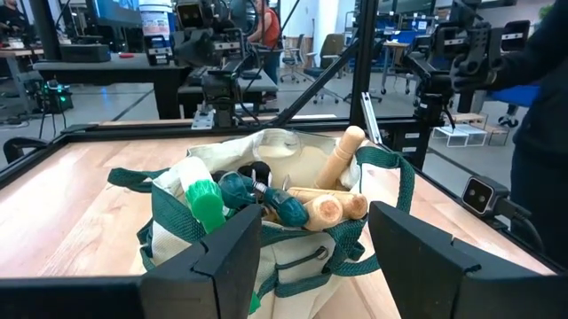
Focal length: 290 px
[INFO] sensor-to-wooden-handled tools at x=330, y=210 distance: 152 mm.
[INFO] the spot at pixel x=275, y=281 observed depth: 166 mm.
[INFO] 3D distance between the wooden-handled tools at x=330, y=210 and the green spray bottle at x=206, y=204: 65 mm.
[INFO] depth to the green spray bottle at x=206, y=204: 122 mm.
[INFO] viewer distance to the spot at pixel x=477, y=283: 53 mm.
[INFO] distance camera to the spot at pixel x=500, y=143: 3256 mm.
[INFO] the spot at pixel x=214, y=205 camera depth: 124 mm.
